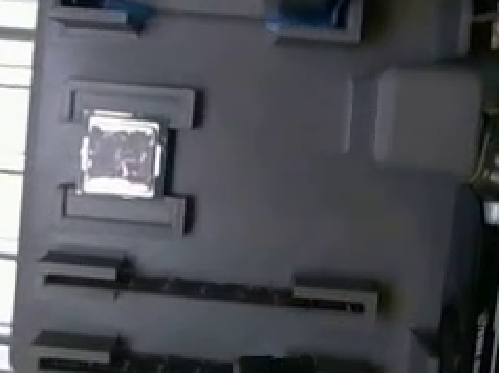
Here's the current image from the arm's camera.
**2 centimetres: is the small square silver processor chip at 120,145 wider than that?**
Yes.

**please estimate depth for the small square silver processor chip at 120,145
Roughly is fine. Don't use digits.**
Thirty-six centimetres.

